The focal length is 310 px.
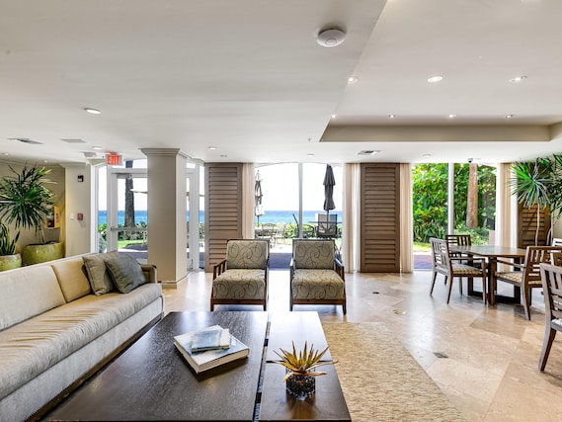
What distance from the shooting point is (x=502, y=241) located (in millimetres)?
6734

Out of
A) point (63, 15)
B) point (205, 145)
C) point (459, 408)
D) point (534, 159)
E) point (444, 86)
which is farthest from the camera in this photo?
point (534, 159)

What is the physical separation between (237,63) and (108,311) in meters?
2.30

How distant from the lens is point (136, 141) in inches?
187

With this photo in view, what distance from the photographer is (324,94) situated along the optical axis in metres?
2.78

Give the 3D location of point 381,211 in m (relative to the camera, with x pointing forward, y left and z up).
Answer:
(6.79, -2.19, -0.02)

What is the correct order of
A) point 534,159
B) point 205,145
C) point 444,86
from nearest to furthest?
point 444,86, point 205,145, point 534,159

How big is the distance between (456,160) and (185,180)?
541 centimetres

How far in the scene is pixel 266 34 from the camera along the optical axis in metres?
1.84

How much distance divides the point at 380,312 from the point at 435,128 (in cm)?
284

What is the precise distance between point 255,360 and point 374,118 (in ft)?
11.8

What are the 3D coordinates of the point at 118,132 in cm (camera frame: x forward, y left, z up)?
(420, 217, 104)

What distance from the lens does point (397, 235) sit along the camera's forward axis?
22.1 ft

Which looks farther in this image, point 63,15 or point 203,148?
point 203,148

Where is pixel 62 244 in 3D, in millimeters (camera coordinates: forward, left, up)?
(6880, 4758, -732)

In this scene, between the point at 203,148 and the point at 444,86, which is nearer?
the point at 444,86

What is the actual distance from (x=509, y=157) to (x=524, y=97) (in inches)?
121

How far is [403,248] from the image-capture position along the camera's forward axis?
22.1 ft

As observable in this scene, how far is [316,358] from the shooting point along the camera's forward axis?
62.7 inches

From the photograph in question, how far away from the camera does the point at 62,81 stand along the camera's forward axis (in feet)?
8.20

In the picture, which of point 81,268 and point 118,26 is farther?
point 81,268

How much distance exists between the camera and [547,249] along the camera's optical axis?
3.85 metres

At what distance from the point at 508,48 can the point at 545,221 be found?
5.88m
